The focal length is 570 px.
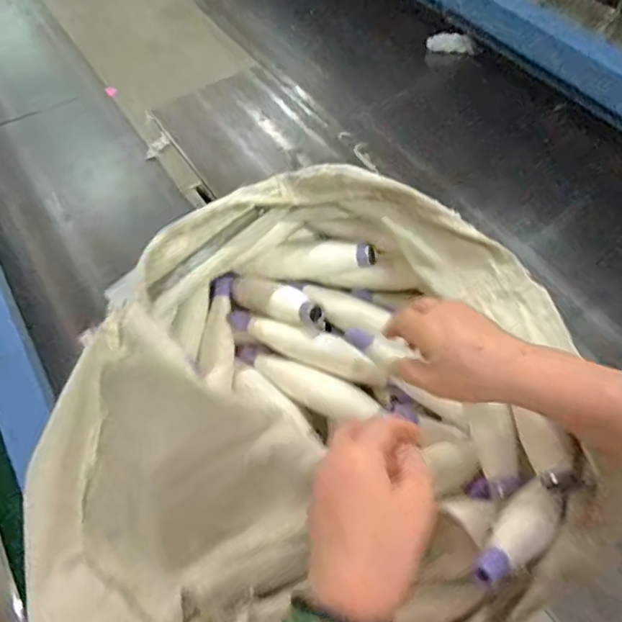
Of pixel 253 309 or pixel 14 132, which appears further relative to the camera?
pixel 14 132

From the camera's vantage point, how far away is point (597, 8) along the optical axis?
2.084 meters

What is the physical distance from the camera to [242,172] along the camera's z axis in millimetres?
2059

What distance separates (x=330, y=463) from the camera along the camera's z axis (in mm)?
328

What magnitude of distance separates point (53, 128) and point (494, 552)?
8.133 ft

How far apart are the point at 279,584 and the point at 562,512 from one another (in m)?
0.216

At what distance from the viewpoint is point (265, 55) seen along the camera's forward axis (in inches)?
100.02

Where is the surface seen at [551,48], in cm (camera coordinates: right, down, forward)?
(80.7, -88.0, 192.7)

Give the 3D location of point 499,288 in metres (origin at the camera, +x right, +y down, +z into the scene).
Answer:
(0.167, -0.020, 0.509)

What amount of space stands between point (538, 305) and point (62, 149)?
216.6cm

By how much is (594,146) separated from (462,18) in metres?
0.704

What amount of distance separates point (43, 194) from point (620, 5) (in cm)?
212.0

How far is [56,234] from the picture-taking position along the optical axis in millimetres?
1770

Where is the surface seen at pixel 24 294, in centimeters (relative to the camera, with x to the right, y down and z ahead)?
(-83.3, -4.9, 167.4)

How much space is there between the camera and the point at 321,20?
8.539ft

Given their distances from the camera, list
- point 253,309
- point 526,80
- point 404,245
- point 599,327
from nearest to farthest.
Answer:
point 404,245
point 253,309
point 599,327
point 526,80

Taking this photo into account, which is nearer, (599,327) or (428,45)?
(599,327)

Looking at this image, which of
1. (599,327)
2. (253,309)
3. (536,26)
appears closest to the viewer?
(253,309)

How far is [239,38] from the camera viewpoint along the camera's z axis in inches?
104.47

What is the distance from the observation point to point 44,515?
474 millimetres

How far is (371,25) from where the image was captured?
2533mm

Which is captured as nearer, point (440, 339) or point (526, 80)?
point (440, 339)

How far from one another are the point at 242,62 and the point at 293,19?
1.208 ft
